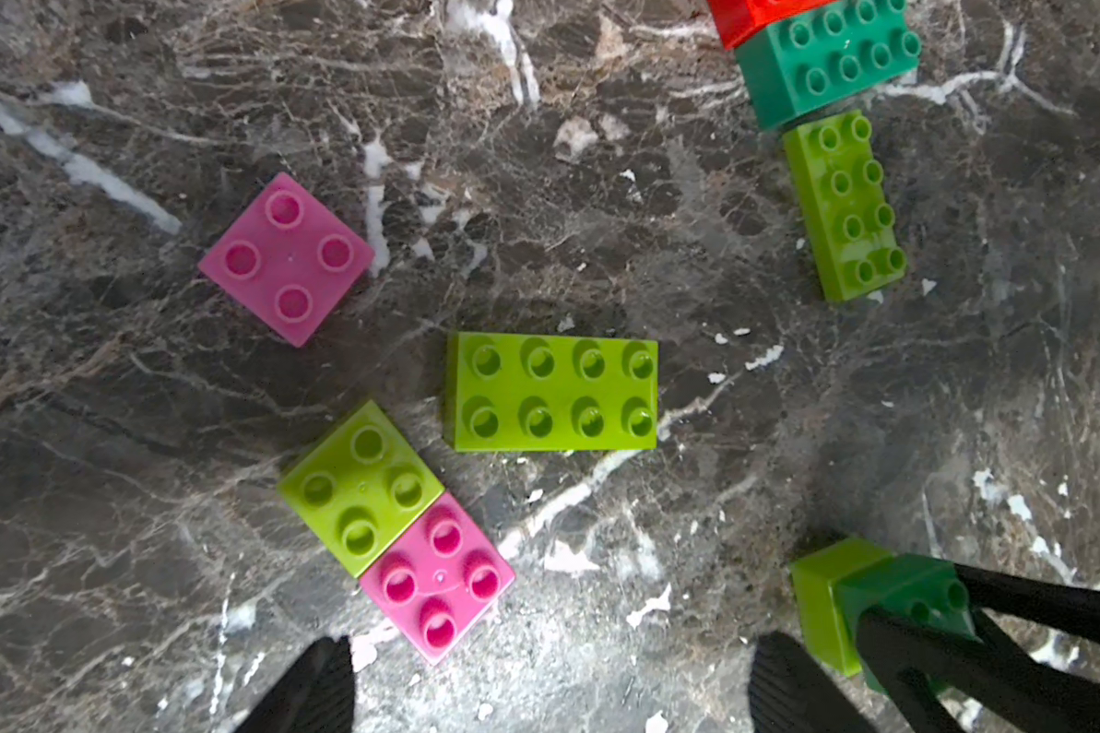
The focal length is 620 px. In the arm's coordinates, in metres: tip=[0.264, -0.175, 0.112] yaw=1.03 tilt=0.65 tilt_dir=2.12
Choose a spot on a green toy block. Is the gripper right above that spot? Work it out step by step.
Green toy block: at (535, 389)
Going straight down, the gripper lands at: (448, 539)
Error right in the picture ≈ 0.026 m
Error up in the picture ≈ 0.037 m
Picture right, in the arm's axes = (cos(yaw), sin(yaw)) = (cos(1.03), sin(1.03)) = (0.515, 0.857)
Picture up, in the arm's axes = (-sin(yaw), cos(yaw)) = (-0.857, 0.515)
Move = error right · picture right + error up · picture up = 0.026 · (0.515, 0.857) + 0.037 · (-0.857, 0.515) = (-0.018, 0.041) m
Goal = tip + move = (0.264, -0.175) + (-0.018, 0.041) = (0.246, -0.134) m
Distance to move = √((-0.018)² + 0.041²) = 0.045 m
Lined up (within 0.02 m)? 0.045 ≥ 0.02, so no
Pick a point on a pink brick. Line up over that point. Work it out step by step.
Pink brick: at (289, 259)
Going straight down, the gripper lands at: (448, 539)
Error right in the picture ≈ -0.042 m
Error up in the picture ≈ 0.069 m
Picture right, in the arm's axes = (cos(yaw), sin(yaw)) = (cos(1.03), sin(1.03)) = (0.515, 0.857)
Picture up, in the arm's axes = (-sin(yaw), cos(yaw)) = (-0.857, 0.515)
Move = error right · picture right + error up · picture up = -0.042 · (0.515, 0.857) + 0.069 · (-0.857, 0.515) = (-0.081, 0.000) m
Goal = tip + move = (0.264, -0.175) + (-0.081, 0.000) = (0.183, -0.175) m
Distance to move = √((-0.081)² + 0.000²) = 0.081 m
Lined up before the move (within 0.02 m)? 0.081 ≥ 0.02, so no
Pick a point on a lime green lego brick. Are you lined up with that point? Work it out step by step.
Lime green lego brick: at (848, 217)
Going straight down, the gripper lands at: (448, 539)
Error right in the picture ≈ 0.149 m
Error up in the picture ≈ 0.094 m
Picture right, in the arm's axes = (cos(yaw), sin(yaw)) = (cos(1.03), sin(1.03)) = (0.515, 0.857)
Picture up, in the arm's axes = (-sin(yaw), cos(yaw)) = (-0.857, 0.515)
Move = error right · picture right + error up · picture up = 0.149 · (0.515, 0.857) + 0.094 · (-0.857, 0.515) = (-0.004, 0.176) m
Goal = tip + move = (0.264, -0.175) + (-0.004, 0.176) = (0.260, 0.001) m
Distance to move = √((-0.004)² + 0.176²) = 0.176 m
Lined up (within 0.02 m)? 0.176 ≥ 0.02, so no
